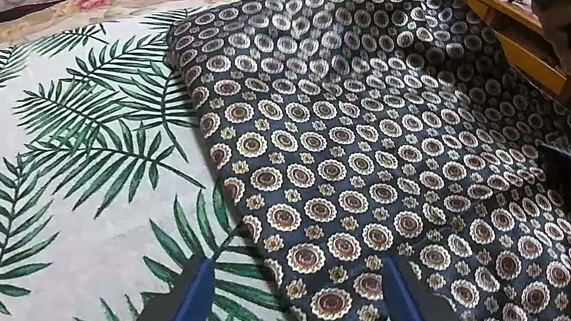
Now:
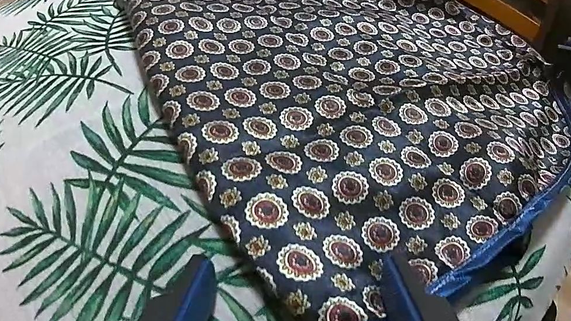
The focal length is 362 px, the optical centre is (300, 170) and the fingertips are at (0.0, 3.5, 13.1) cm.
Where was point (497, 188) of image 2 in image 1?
[553, 312]
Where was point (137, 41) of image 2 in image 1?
[194, 104]
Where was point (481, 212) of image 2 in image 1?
out of view
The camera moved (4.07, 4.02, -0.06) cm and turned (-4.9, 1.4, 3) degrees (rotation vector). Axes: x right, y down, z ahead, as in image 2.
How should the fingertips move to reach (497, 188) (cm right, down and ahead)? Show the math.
In image 1: (553, 312)
Lens distortion: too large to triangulate
Estimated depth: about 15.9 cm
Right of the camera: about 9.7 cm
Down from the camera: about 0.9 cm
Offset = (right, down, depth) - fingertips = (9.7, 0.9, 15.9) - (0.0, 3.5, 13.1) = (9.7, -2.6, 2.8) cm
If I closed now, would that point be between the fingertips? no
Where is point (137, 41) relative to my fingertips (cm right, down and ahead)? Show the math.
In image 1: (194, 104)
Lens distortion: too large to triangulate
Estimated depth: about 21.4 cm
Right of the camera: about -11.0 cm
Down from the camera: about -8.7 cm
Offset = (right, down, depth) - fingertips = (-11.0, -8.7, 21.4) - (0.0, 3.5, 13.1) = (-11.0, -12.2, 8.3) cm
If I closed now, would that point be between the fingertips? no
